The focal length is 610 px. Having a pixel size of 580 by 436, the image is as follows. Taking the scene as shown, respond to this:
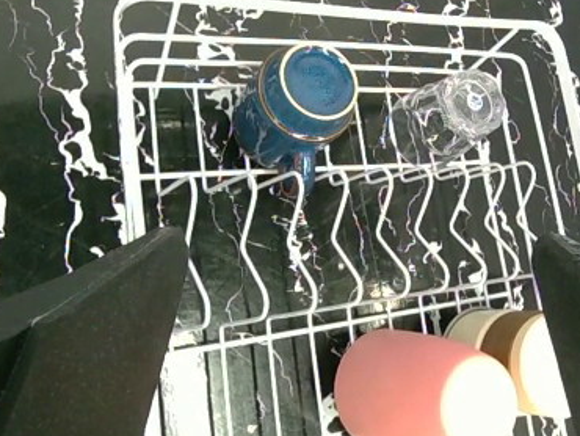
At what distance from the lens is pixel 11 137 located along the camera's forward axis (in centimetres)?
39.7

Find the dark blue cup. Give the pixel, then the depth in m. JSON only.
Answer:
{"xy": [298, 99], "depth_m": 0.349}

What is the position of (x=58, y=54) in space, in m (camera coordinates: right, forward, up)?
(-0.151, 0.414, 0.108)

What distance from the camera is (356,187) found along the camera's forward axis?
0.470 meters

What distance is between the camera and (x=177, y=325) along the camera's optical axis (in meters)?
0.410

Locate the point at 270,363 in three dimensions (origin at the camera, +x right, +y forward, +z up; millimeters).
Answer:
(-12, 410, -94)

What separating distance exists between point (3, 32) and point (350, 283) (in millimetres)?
287

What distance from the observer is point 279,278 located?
1.438 ft

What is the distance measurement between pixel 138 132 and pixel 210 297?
0.121 meters

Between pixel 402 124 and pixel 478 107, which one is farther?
pixel 402 124

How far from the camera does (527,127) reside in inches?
21.22

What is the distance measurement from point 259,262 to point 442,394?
6.51 inches

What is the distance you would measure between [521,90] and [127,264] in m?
0.506

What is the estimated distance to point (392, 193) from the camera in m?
0.479

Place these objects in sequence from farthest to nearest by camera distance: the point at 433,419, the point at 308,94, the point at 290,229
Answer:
the point at 290,229 → the point at 308,94 → the point at 433,419

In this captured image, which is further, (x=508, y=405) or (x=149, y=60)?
(x=149, y=60)

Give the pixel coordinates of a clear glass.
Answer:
(447, 112)

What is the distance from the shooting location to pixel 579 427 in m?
0.117

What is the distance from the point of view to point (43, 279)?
1.281 ft
